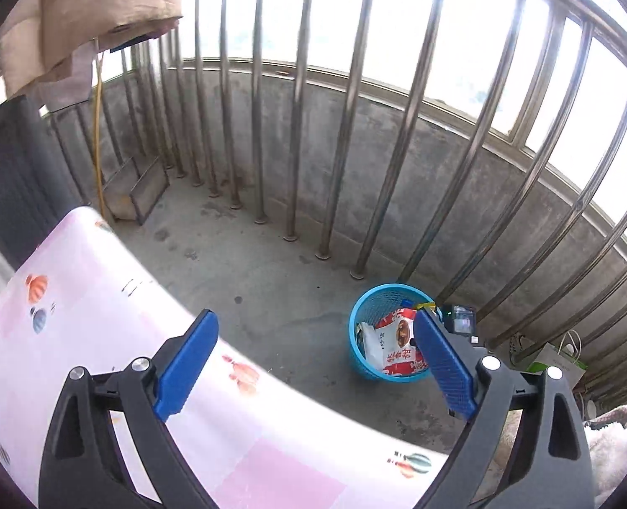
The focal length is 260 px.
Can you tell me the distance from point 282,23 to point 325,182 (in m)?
0.57

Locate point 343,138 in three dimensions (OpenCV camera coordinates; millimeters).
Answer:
(74, -286, 588)

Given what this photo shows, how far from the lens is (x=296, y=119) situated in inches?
24.46

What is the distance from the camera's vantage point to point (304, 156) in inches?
33.57

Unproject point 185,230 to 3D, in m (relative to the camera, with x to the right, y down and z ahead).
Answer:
(-0.524, -0.095, 0.964)

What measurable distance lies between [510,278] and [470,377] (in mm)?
861

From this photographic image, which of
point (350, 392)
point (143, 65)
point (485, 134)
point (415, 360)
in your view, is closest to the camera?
point (485, 134)

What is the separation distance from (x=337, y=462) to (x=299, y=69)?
73.0 cm

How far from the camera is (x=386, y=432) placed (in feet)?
1.90

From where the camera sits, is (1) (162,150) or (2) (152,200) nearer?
(2) (152,200)

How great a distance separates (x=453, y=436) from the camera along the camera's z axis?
55.6 cm

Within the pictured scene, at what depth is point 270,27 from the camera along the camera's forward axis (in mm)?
530

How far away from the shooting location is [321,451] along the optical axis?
19.2 centimetres

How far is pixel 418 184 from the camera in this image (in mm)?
684

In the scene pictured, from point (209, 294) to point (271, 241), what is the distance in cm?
31.0

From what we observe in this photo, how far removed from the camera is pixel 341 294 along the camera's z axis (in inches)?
33.55

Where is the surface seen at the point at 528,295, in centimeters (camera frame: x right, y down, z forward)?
(72.6, 14.7, 64.0)

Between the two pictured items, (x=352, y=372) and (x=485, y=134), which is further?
(x=352, y=372)

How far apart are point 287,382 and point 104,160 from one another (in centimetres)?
143.8

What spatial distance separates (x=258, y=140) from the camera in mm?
759

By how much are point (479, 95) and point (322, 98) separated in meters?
0.45

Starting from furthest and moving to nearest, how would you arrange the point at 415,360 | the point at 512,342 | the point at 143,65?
1. the point at 143,65
2. the point at 512,342
3. the point at 415,360

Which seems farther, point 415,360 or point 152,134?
point 152,134
